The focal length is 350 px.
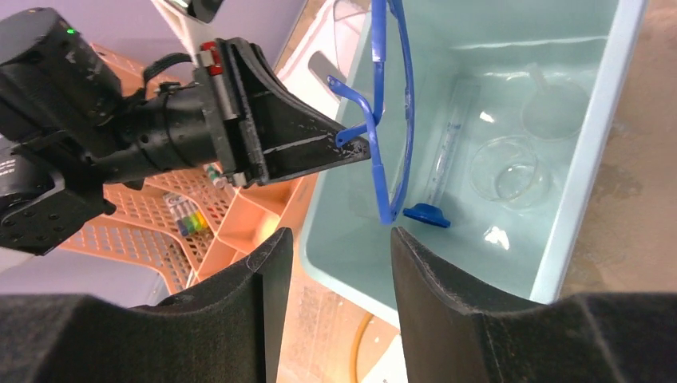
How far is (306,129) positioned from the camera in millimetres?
249

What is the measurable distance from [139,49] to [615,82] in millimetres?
667

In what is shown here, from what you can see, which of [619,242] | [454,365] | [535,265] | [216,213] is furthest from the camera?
[216,213]

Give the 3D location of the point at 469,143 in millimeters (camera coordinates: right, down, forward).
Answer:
(140, -61, 390)

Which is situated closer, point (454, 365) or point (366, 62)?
point (454, 365)

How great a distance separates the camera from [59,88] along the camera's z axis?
0.198m

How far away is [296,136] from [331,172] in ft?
0.304

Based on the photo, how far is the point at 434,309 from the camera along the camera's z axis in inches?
2.95

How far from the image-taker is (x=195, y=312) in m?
0.054

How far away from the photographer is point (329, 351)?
0.471 metres

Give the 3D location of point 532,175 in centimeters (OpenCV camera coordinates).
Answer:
(18.6, -2.2, 34.2)

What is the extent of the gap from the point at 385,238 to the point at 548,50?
25.1cm

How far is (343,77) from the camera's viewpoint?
1.726ft

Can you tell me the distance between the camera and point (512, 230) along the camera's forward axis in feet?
1.135

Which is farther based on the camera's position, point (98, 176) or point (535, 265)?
point (535, 265)

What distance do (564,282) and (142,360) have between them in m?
0.354

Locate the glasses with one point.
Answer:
(394,120)

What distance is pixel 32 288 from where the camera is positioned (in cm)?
67.9
